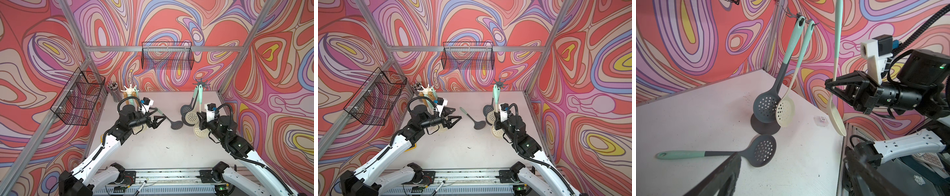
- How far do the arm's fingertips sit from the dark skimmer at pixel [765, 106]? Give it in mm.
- about 322 mm
